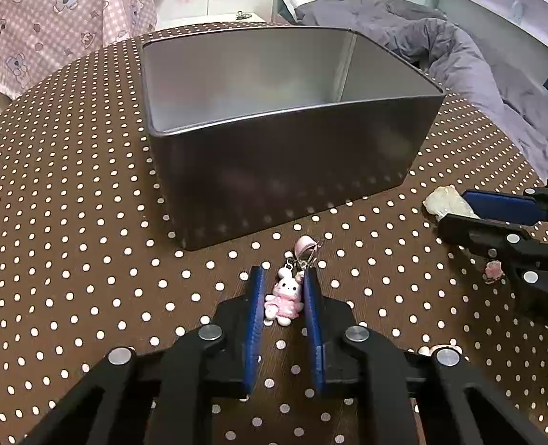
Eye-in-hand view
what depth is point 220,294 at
Around 12.7 centimeters
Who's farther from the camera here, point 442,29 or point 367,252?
Point 442,29
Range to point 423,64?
Around 97.0 centimeters
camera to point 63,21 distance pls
Around 55.9 centimeters
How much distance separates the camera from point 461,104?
Around 27.6 centimeters
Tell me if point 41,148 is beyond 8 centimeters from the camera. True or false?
True
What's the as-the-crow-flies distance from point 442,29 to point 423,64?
Around 19.9 centimeters
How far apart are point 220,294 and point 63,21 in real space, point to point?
Around 96.6 centimeters
